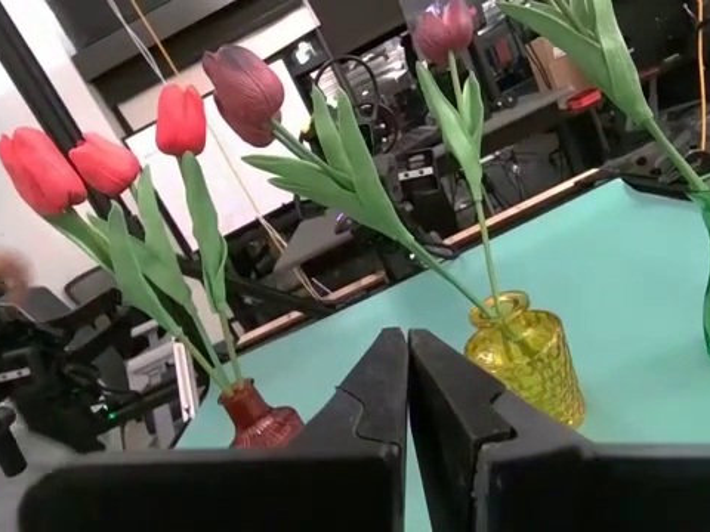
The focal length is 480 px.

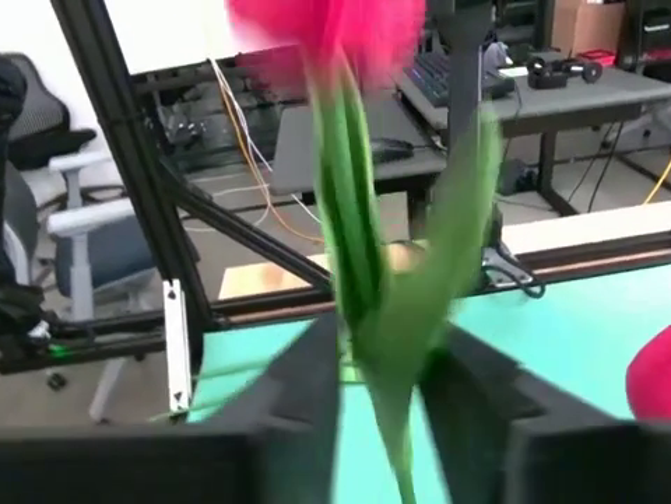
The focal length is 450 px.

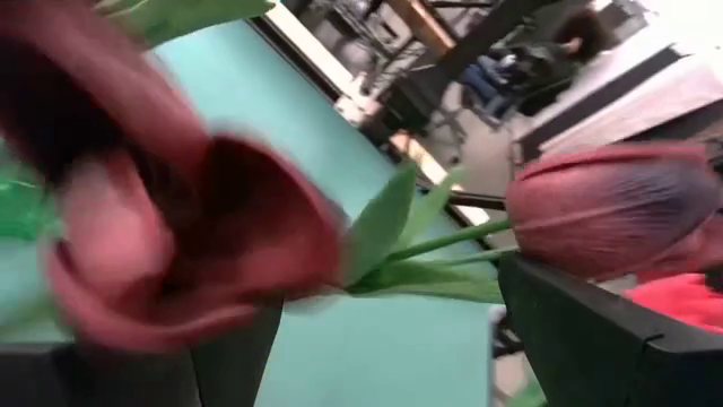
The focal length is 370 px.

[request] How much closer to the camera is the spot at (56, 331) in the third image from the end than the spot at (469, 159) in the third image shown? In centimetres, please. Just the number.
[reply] 259.1
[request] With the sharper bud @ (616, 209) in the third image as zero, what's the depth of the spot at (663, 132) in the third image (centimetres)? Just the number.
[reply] 284.6
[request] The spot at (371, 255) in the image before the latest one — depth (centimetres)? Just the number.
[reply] 9.5
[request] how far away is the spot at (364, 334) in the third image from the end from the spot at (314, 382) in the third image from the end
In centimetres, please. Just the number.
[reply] 10.3
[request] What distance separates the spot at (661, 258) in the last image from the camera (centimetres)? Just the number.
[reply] 8.9
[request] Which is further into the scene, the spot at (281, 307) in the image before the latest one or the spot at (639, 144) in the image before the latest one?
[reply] spot at (639, 144) in the image before the latest one
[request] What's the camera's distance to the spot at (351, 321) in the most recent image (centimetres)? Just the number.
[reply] 44.4
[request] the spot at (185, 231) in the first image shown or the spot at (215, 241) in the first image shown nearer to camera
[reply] spot at (215, 241) in the first image shown
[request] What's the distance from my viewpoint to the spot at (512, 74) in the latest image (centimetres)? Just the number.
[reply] 161.6
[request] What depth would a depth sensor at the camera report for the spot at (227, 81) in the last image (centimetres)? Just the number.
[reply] 49.8
